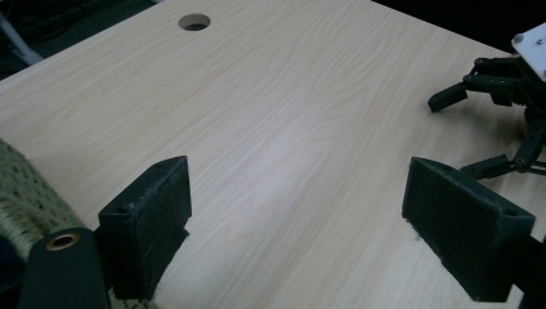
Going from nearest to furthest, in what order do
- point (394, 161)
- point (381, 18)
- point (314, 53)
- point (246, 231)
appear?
point (246, 231), point (394, 161), point (314, 53), point (381, 18)

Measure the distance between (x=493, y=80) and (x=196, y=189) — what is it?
1.082ft

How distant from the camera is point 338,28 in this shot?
1.433 ft

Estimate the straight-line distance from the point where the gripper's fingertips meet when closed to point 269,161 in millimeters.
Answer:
181

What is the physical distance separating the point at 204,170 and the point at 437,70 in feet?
1.147

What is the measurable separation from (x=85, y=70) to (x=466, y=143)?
0.478m

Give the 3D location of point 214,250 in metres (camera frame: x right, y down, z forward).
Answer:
(-0.051, 0.082, 0.240)

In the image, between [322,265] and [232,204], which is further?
[232,204]

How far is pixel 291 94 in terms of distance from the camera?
1.152ft

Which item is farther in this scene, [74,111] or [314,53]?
[314,53]

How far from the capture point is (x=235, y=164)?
0.289 m

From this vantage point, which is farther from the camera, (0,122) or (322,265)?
(0,122)

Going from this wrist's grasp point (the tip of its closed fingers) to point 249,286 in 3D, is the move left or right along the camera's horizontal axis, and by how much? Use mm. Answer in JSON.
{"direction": "left", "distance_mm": 29}

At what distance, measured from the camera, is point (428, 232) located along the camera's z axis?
8.4 cm

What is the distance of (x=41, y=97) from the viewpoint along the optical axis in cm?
32.9

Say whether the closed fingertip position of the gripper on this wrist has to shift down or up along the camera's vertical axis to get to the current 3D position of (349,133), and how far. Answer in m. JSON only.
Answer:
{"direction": "up", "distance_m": 0.032}

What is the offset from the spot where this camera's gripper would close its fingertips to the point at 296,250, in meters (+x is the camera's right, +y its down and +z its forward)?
(0.011, 0.076, 0.131)

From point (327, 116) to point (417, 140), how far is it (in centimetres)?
10.7

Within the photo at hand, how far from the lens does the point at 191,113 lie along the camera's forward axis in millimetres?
324

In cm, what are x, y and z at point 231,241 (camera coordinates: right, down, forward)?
(-3.7, 7.6, 24.5)

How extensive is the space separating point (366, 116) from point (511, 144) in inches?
6.67

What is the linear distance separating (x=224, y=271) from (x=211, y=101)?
196mm

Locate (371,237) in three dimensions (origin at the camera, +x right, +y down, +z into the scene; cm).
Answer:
(9.0, 7.6, 25.4)

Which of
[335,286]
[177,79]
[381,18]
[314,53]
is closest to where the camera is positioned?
[335,286]

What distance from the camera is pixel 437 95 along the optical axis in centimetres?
32.9

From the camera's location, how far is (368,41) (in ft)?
1.387

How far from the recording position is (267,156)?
297 mm
